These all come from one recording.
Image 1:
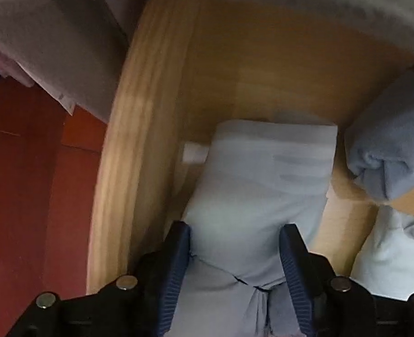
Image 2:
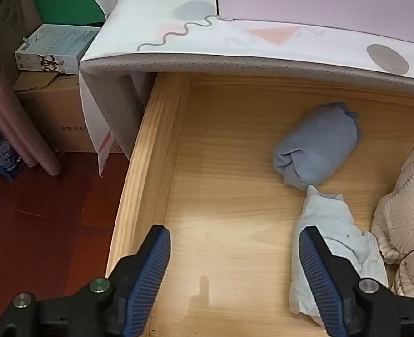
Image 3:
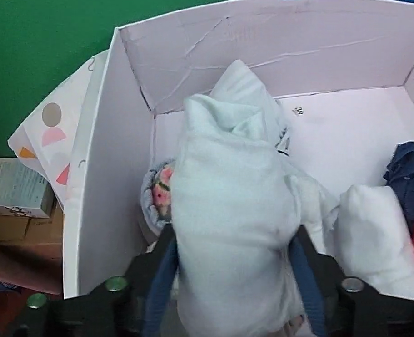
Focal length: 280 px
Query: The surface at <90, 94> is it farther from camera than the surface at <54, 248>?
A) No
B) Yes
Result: A
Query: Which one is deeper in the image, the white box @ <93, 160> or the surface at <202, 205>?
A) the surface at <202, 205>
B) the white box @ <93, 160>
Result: B
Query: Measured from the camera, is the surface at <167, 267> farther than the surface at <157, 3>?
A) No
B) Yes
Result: A
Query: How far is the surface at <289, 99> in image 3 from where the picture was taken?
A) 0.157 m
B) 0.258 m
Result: B
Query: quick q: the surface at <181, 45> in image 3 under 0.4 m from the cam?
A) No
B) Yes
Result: B
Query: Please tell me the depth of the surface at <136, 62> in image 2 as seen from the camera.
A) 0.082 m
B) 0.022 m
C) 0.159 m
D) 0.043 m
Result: C
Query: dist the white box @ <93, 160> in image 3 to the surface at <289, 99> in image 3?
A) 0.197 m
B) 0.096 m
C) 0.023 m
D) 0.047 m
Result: A
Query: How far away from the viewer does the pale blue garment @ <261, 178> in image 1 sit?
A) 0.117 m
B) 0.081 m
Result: A
